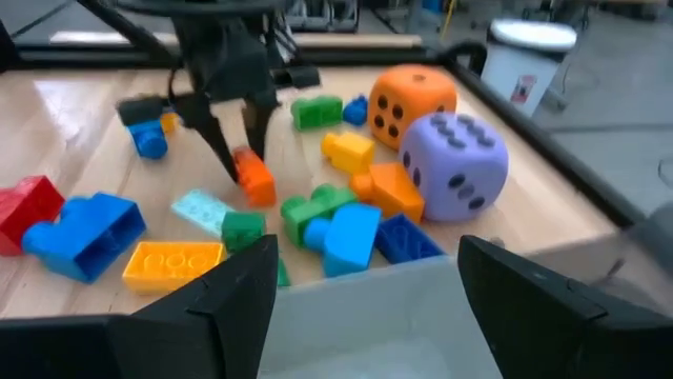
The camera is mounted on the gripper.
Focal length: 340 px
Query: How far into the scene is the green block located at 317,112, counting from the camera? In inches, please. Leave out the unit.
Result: 17.2
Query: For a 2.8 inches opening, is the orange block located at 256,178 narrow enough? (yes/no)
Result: yes
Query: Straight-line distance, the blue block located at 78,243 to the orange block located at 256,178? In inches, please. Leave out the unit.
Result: 5.6
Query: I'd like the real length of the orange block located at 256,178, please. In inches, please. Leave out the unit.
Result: 2.6
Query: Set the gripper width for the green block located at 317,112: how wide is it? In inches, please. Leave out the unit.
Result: 1.4
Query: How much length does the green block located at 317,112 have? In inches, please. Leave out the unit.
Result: 2.6
